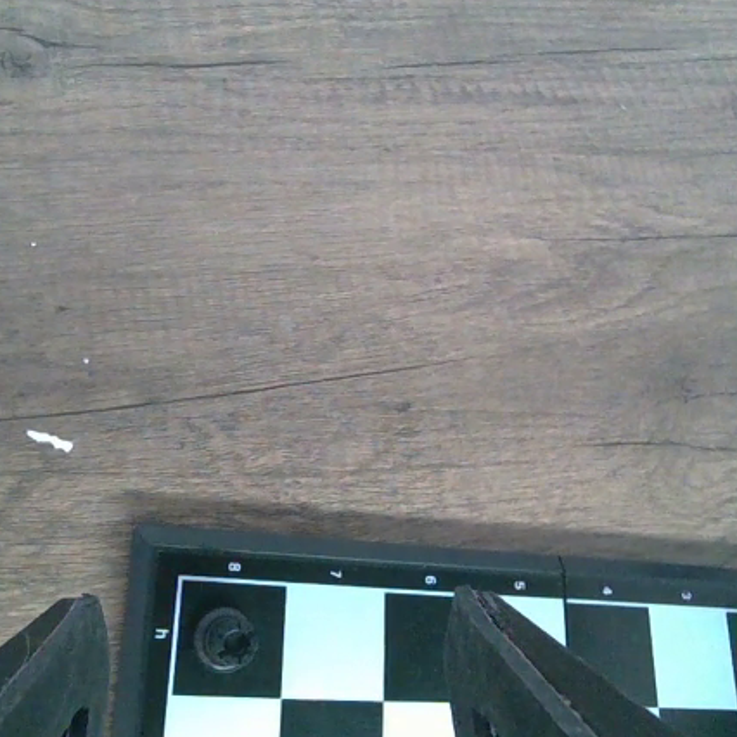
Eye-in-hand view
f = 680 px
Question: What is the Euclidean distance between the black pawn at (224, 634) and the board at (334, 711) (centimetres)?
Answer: 4.0

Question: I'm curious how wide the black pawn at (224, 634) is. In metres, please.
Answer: 0.019

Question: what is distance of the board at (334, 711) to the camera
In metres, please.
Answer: 0.198

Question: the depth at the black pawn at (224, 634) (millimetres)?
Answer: 195

